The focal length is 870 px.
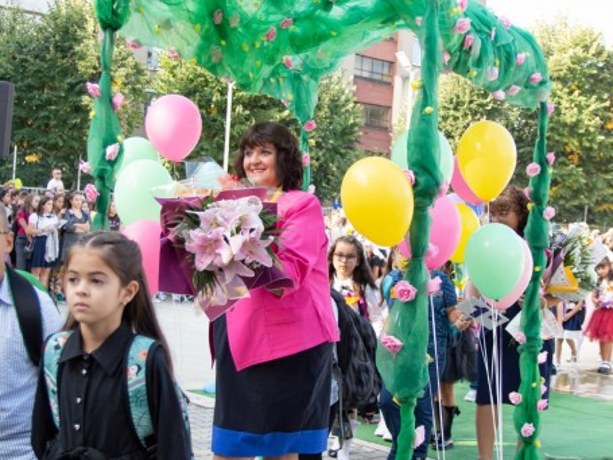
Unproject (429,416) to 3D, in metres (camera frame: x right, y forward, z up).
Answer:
(0.87, 6.20, -1.32)

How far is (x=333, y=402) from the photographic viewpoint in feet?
17.4

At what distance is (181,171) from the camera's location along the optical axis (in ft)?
94.4

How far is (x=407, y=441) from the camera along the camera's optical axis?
4.37m

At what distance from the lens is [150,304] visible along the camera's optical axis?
2850mm

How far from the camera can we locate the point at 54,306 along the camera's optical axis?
10.1ft

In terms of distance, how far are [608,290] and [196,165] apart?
31.3 feet

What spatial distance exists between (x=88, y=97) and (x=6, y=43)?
4.67 m

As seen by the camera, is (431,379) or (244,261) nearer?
(244,261)

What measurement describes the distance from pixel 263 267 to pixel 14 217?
11823 mm

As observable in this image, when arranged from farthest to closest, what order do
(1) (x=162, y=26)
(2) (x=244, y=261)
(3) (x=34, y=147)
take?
(3) (x=34, y=147) > (1) (x=162, y=26) > (2) (x=244, y=261)

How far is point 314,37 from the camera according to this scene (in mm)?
5958

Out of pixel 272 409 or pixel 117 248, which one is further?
pixel 272 409

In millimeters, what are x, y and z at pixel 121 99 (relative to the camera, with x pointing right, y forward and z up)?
(-940, 4423, 666)

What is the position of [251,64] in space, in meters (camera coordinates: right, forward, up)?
(-0.37, 5.89, 1.12)

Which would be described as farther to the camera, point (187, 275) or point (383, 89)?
point (383, 89)

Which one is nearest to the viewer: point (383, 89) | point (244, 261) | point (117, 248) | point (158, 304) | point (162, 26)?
point (117, 248)

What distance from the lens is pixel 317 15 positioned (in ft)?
19.4

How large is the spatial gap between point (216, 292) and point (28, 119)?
28.3m

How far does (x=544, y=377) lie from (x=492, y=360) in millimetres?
381

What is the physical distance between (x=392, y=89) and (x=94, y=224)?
43326mm

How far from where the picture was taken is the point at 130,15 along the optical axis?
4.64m

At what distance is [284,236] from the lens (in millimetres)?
3654
